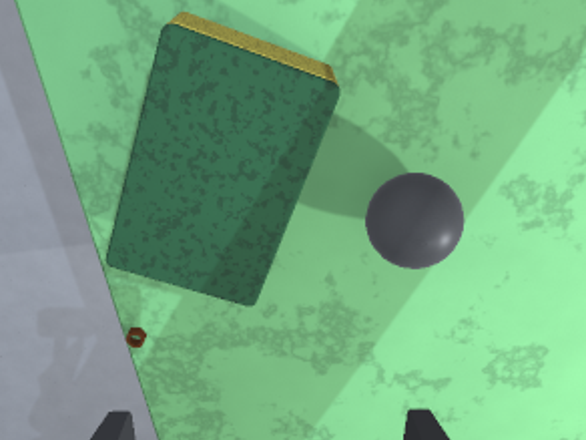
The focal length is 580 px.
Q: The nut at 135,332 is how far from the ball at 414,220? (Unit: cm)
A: 16.1 cm
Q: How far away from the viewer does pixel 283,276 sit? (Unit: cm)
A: 29.5 cm
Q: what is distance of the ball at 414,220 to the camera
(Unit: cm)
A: 23.7 cm
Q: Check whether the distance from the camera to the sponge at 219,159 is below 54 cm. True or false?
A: true
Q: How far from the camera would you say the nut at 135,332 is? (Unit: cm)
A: 30.3 cm
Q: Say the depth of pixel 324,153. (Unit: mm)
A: 266 mm
